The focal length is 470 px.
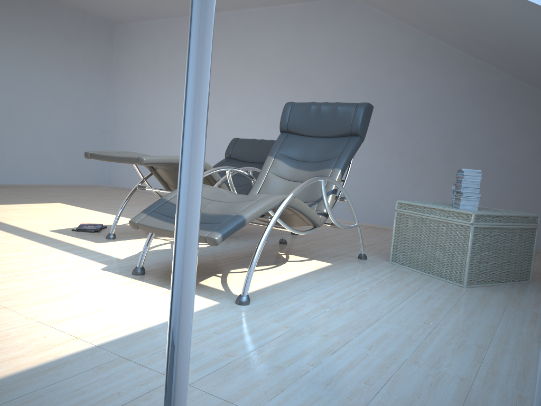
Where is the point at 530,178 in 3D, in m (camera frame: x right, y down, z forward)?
(2.82, -0.26, 5.08)

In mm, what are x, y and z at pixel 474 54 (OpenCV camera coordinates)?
(2231, -1625, 5119)

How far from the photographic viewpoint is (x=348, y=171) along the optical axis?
3.53 meters

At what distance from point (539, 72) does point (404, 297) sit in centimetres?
271

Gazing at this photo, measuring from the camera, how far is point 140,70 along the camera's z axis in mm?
8142

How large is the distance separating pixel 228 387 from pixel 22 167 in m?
6.99

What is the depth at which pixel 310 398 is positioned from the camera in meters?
1.48

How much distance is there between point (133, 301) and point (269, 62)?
517 centimetres

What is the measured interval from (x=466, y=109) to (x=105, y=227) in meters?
4.13

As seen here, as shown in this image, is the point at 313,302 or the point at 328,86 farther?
the point at 328,86

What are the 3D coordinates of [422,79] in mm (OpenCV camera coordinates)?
(1835, -1492, 5641)

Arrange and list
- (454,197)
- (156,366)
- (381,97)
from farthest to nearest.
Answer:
(381,97)
(454,197)
(156,366)

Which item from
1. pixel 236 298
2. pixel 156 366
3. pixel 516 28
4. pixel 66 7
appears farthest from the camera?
pixel 66 7

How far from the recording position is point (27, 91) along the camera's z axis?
7.24 metres

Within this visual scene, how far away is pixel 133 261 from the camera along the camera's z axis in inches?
122

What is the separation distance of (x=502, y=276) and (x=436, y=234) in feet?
1.78

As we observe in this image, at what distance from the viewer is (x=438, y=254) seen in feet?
11.0

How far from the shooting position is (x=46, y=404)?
1.33 m

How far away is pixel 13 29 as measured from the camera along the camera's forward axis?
694cm

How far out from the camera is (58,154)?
780 centimetres

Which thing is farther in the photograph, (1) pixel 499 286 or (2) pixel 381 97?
(2) pixel 381 97

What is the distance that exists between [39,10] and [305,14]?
4137 millimetres

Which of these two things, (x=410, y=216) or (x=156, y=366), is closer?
(x=156, y=366)
